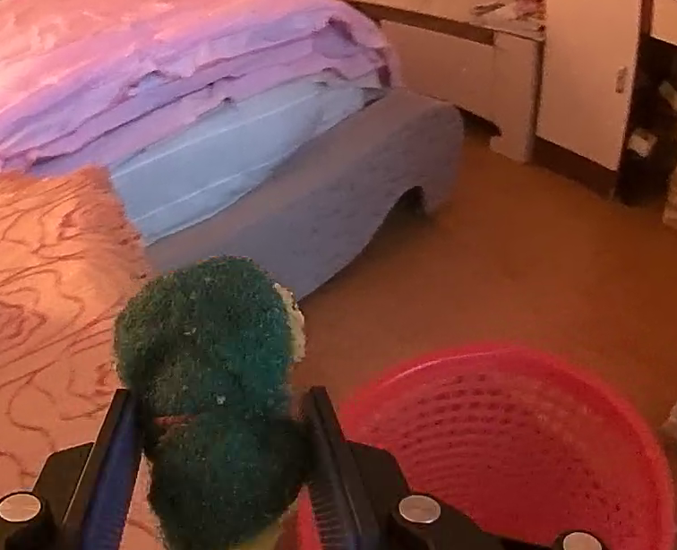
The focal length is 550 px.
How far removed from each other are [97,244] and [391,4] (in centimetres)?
168.0

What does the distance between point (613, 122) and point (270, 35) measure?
0.95m

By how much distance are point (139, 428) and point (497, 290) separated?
45.70 inches

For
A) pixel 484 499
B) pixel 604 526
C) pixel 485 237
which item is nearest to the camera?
pixel 604 526

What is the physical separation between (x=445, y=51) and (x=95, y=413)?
1.62m

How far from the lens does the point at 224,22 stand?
0.94 metres

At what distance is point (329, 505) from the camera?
0.280 feet

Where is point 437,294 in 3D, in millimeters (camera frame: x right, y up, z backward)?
(216, -41, -1189)

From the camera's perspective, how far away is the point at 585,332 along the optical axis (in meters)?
1.08

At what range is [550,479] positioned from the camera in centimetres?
34.1

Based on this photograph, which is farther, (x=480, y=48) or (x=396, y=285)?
(x=480, y=48)

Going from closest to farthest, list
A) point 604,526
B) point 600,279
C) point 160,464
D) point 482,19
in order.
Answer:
point 160,464 → point 604,526 → point 600,279 → point 482,19

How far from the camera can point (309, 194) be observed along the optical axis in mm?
1036

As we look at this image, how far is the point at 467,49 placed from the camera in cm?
153.9

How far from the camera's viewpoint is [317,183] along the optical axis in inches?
41.05

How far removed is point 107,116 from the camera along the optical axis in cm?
82.4

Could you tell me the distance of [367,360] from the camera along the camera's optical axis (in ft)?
3.47

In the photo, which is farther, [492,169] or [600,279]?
[492,169]

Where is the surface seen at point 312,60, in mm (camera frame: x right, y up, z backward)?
(-39, 434, -1065)

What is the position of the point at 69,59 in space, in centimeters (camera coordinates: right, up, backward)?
(-45.2, 38.1, -82.4)

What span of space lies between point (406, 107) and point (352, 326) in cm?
50.5

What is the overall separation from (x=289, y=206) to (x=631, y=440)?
0.81m
